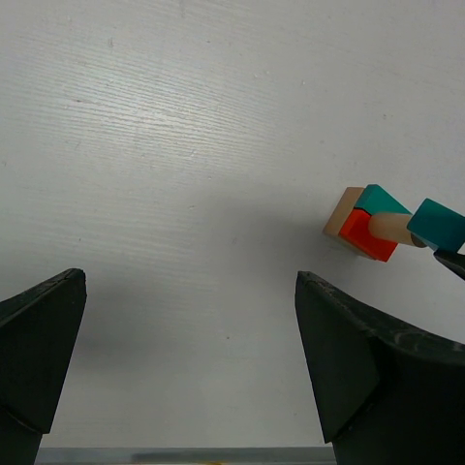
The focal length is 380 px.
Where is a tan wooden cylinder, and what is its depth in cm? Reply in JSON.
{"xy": [388, 227], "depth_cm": 30.5}
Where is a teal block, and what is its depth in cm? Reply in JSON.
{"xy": [445, 230], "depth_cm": 25.5}
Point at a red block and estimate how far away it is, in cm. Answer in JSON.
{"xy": [355, 232], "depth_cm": 33.0}
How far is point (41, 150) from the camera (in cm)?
29.5
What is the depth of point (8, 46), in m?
0.280
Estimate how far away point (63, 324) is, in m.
0.128
